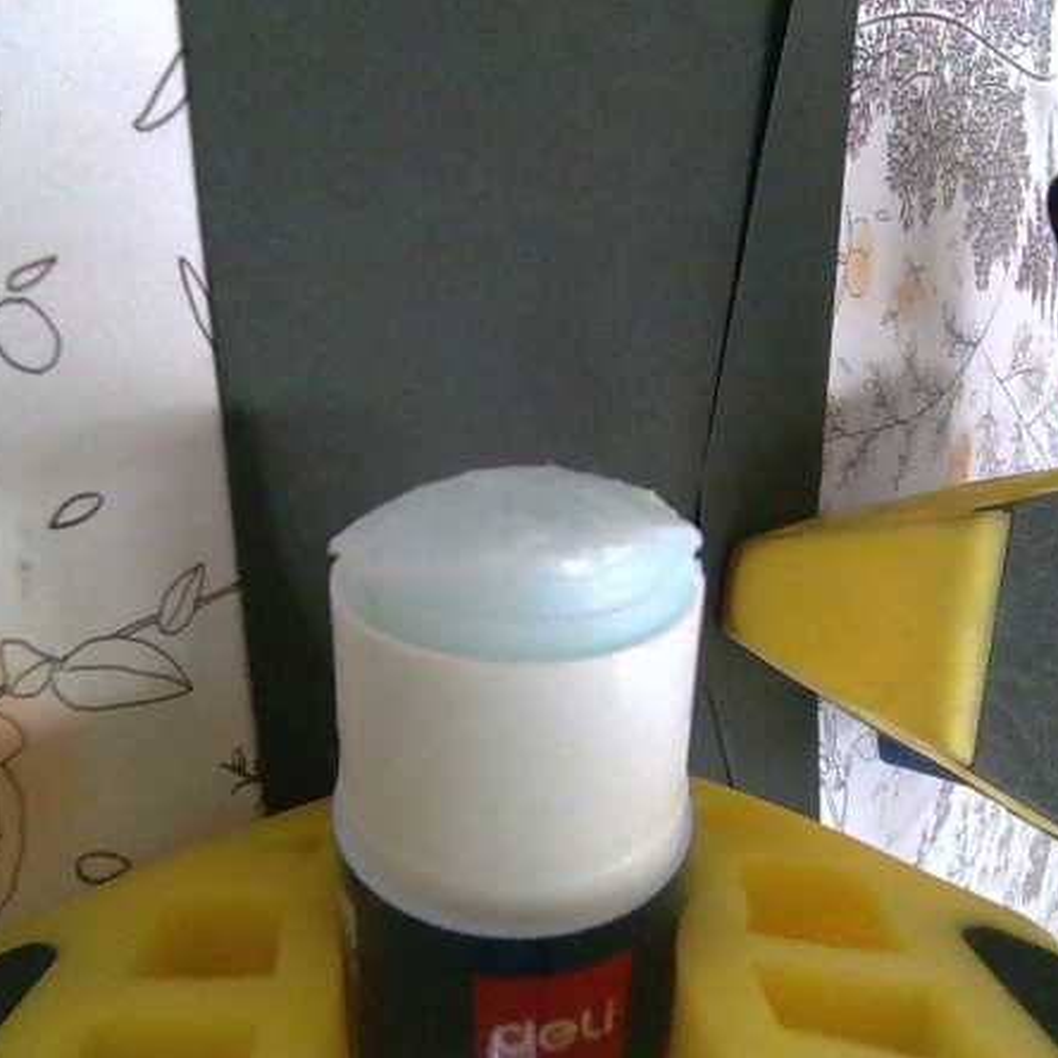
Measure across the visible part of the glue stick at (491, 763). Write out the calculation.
Real size ≈ 2.2 cm
Endpoints: (339, 763), (687, 763)
Apparent size = 687 − 339 = 348 px
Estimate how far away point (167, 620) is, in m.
0.078
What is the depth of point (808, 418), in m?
0.165
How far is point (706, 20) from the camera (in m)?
0.127
